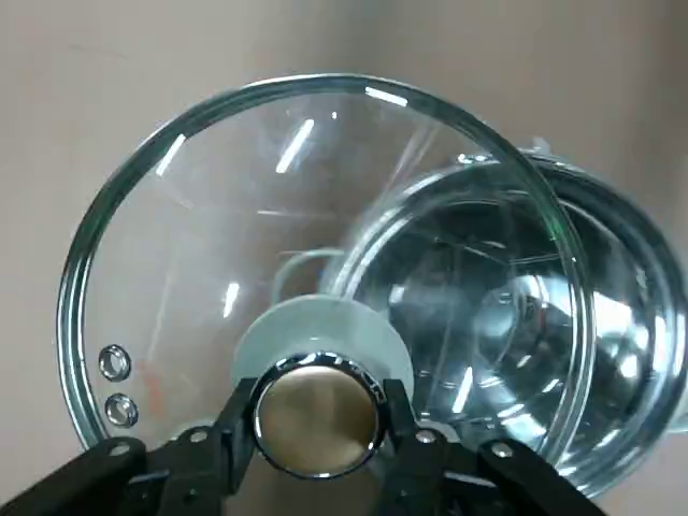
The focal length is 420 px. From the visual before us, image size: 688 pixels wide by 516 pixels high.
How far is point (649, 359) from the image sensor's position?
0.243 m

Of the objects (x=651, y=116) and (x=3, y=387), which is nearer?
(x=651, y=116)

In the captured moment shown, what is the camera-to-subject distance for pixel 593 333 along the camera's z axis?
0.182 metres

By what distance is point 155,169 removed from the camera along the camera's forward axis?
180 mm

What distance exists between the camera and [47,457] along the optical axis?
42.9 centimetres

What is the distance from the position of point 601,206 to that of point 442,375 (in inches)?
5.19

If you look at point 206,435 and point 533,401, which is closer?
point 206,435

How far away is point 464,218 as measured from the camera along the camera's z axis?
8.36 inches

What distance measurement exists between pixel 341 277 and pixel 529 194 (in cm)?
10.3

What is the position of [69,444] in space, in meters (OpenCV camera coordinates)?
(-0.285, 0.186, 0.426)

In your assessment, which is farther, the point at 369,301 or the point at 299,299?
the point at 369,301

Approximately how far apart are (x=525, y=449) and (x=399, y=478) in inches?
1.46

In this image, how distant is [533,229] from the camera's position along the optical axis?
0.660ft

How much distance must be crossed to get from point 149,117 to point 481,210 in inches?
12.82

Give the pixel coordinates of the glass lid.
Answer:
[204, 238]

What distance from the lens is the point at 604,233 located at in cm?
24.4

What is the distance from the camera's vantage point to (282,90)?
176 millimetres

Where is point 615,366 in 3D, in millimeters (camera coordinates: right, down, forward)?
(164, 62, 252)
